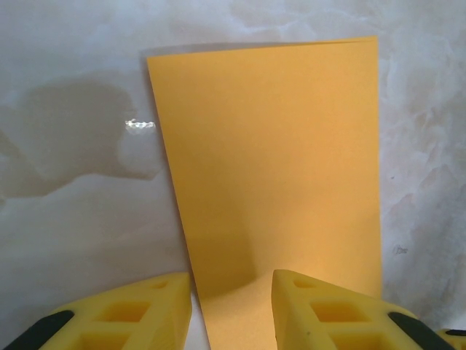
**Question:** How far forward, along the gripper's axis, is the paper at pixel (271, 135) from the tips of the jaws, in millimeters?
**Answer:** 25mm

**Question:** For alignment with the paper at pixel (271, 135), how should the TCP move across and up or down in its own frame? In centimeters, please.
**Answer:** Right 1.4cm, up 4.2cm

